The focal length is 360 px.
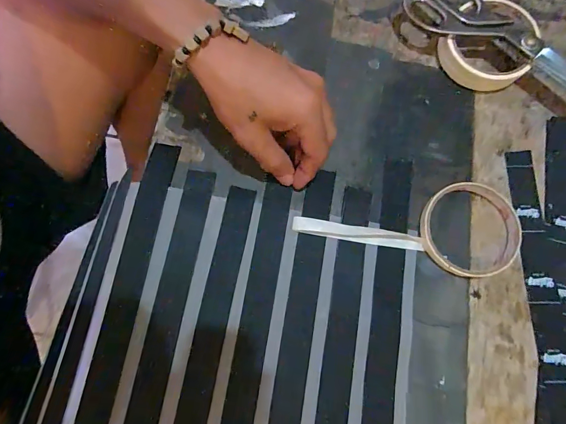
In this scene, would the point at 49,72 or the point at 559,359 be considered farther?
the point at 49,72

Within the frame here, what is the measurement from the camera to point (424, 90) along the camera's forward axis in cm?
35.6

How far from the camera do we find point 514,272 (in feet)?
1.05

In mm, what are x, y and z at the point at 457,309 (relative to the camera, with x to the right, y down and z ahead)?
(151, 83, 315)

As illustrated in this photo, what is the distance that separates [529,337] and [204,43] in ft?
1.15

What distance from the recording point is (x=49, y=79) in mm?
355

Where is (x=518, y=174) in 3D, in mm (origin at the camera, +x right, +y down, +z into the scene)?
(225, -37, 341)

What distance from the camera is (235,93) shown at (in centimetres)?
25.6

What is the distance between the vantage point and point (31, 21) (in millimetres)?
317

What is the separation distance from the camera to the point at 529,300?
0.32m

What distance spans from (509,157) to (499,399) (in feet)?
0.70

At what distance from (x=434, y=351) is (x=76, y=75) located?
42.7 cm

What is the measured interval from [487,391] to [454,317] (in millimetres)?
62

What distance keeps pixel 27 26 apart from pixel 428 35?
1.267 ft

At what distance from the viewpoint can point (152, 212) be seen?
1.079ft

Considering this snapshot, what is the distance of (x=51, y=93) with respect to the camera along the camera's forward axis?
365 millimetres

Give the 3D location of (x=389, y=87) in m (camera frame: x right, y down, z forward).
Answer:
(0.107, -0.126, 0.355)

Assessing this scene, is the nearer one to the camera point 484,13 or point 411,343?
point 411,343

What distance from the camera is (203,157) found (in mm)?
335

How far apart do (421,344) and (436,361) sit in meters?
0.02

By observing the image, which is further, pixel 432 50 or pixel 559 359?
pixel 432 50
